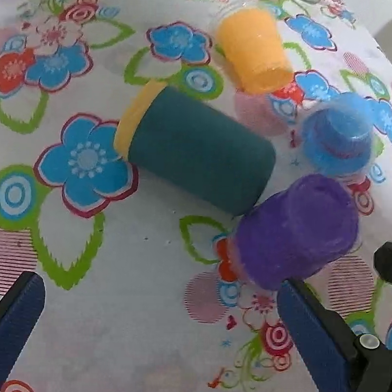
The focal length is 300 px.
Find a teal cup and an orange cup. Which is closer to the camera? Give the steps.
Teal cup: at (195, 153), depth ≈ 19.8 cm
Orange cup: at (253, 50), depth ≈ 25.1 cm
Depths: 19.8 < 25.1
Closer: teal cup
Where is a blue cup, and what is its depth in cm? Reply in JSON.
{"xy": [339, 138], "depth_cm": 23.2}
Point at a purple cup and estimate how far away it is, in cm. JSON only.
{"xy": [294, 235], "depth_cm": 15.1}
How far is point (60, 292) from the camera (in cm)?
19.9
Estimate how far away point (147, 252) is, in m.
0.216
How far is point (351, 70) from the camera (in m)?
0.337
